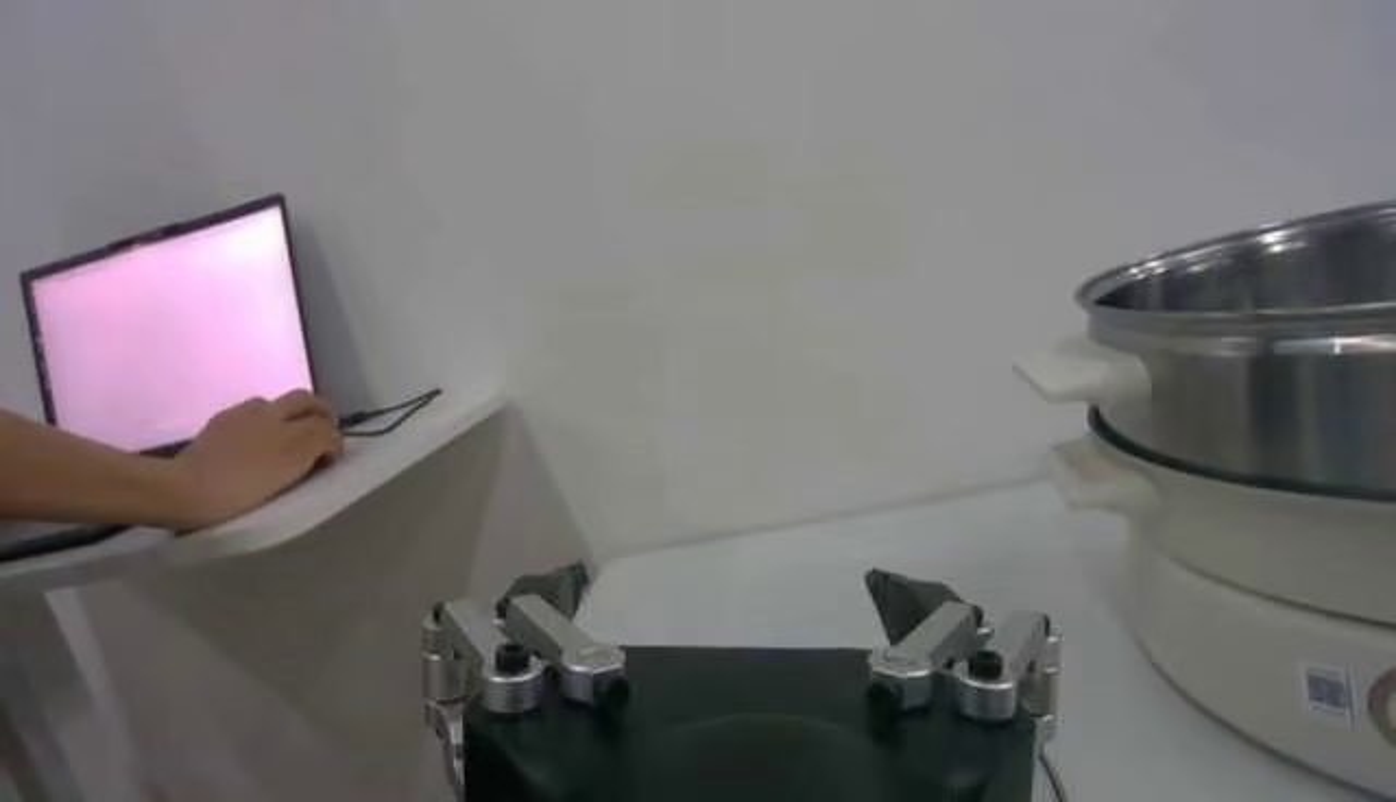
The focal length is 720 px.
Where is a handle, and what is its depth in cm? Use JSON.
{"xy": [1082, 371], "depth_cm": 35.4}
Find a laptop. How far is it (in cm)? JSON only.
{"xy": [166, 321], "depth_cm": 76.1}
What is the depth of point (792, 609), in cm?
58.2
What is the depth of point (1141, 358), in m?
0.34
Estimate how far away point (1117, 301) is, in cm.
45.1
